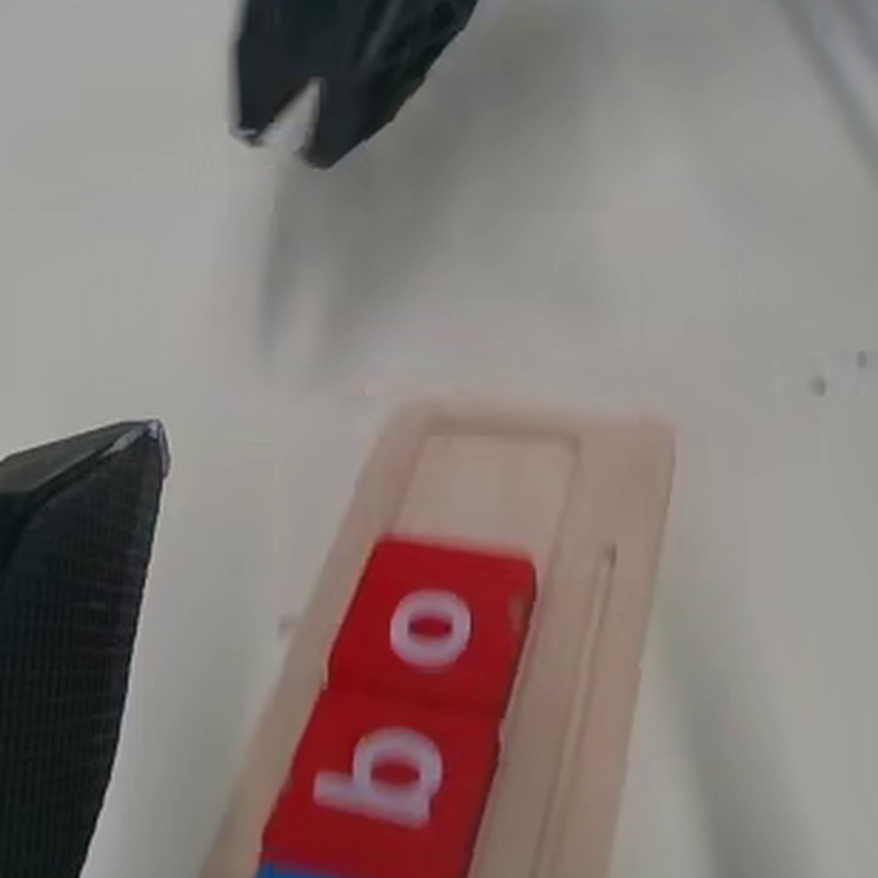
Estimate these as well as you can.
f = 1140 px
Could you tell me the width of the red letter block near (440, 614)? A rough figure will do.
~3 cm

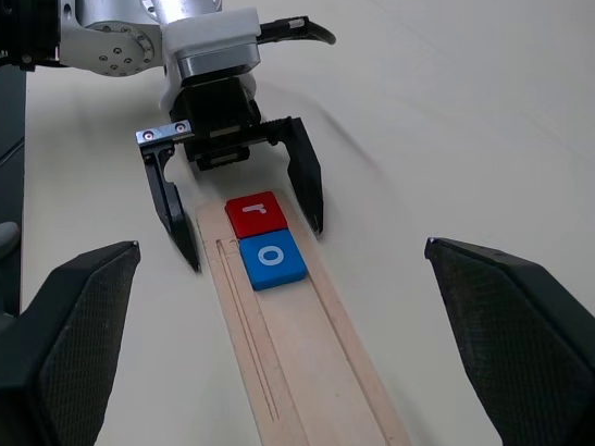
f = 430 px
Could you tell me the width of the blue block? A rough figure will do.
~3 cm

